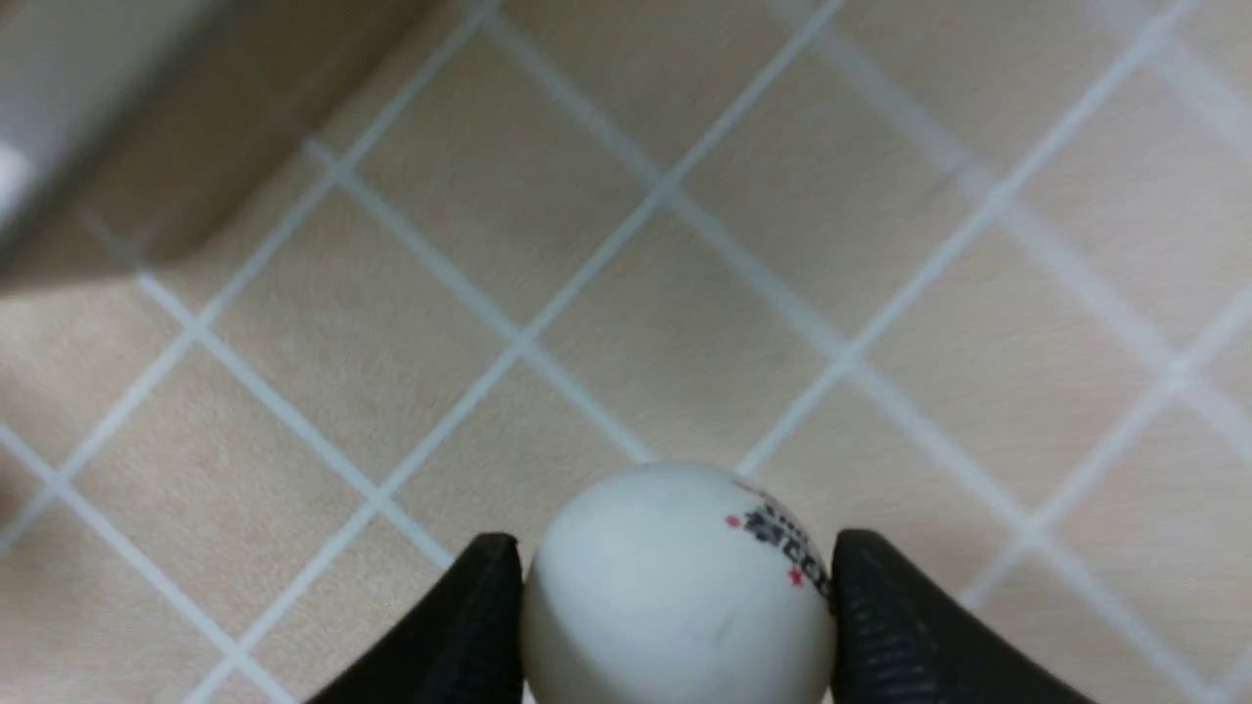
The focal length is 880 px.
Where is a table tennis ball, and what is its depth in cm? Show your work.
Position in the image: (676, 604)
Edges: (526, 583), (828, 583)
Size in pixels = 828 - 526 = 302 px
True size ≈ 3.5 cm
Depth = focal length · true size / size in pixels = 880 · 3.5 / 302 = 10.2 cm
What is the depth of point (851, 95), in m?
0.17
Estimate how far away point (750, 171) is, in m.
0.17
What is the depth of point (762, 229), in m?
0.17
